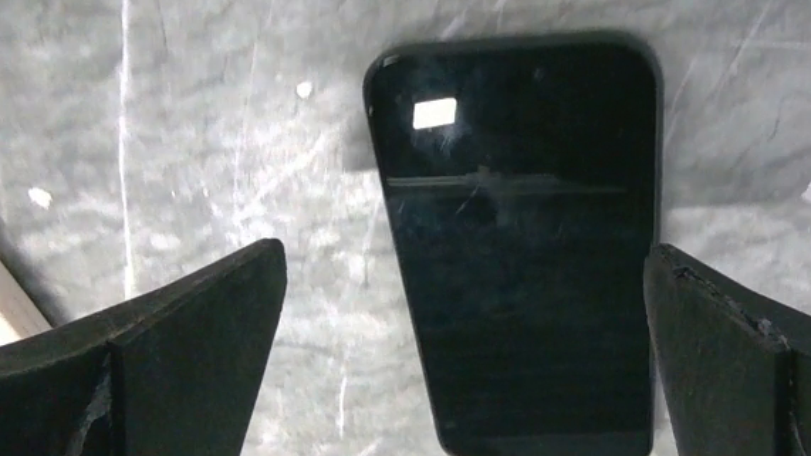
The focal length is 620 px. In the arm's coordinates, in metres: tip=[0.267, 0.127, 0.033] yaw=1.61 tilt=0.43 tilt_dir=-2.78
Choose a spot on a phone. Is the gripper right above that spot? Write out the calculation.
Phone: pixel (521, 250)
Going straight down, the gripper lands at: (477, 212)
Offset right in the image ≈ 0.013 m
Offset up in the image ≈ -0.012 m
Image right, in the arm's axes = (cos(yaw), sin(yaw)) = (cos(1.61), sin(1.61)) = (-0.039, 0.999)
Image up, in the arm's axes = (-sin(yaw), cos(yaw)) = (-0.999, -0.039)
Move = offset right × image right + offset up × image up = 0.013 × (-0.039, 0.999) + (-0.012) × (-0.999, -0.039) = (0.011, 0.013) m
New position = tip + move = (0.267, 0.127) + (0.011, 0.013) = (0.278, 0.140) m
Length of the move = √(0.011² + 0.013²) = 0.017 m
Lined up (within 0.02 m)? 0.017 < 0.02, so yes
